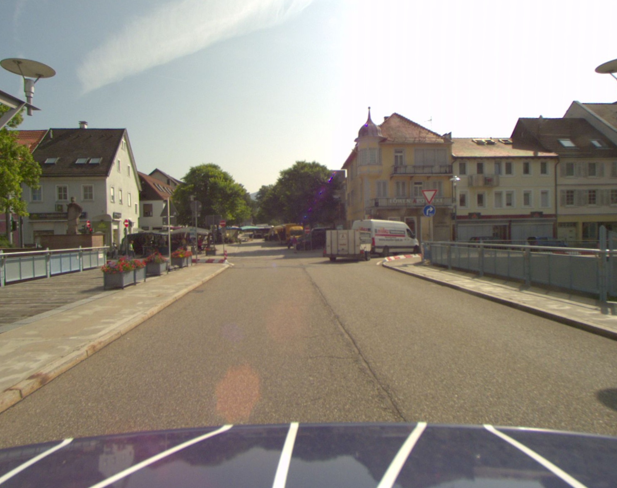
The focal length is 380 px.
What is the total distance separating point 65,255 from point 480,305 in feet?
57.9

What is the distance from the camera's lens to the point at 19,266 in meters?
11.9

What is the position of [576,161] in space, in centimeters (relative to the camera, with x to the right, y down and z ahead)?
(2722, -839, 3929)

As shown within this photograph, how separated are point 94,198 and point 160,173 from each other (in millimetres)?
40411

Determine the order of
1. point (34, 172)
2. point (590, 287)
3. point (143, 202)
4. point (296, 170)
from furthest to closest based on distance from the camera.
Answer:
point (143, 202) > point (296, 170) > point (34, 172) > point (590, 287)

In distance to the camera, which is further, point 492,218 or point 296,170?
point 296,170

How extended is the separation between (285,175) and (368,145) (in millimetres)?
11734

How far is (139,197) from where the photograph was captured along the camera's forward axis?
1775 inches

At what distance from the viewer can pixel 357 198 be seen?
4240cm

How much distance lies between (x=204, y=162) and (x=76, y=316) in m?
37.6

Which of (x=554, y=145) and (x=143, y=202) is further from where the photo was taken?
(x=143, y=202)

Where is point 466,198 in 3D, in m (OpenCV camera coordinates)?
(15.69, -4.59, 38.30)

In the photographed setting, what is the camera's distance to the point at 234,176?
43.5m

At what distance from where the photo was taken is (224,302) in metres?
9.34

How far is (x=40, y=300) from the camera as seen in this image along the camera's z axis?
936 cm

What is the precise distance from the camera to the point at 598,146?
4062 cm

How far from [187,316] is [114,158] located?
33.6m

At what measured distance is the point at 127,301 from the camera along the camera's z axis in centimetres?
905

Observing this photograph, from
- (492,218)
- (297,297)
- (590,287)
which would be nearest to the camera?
(590,287)

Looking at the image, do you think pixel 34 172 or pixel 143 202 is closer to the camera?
pixel 34 172

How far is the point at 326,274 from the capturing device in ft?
49.9

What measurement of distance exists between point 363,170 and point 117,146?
24.8 metres

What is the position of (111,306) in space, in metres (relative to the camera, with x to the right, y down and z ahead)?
(-4.51, 1.41, 8.46)
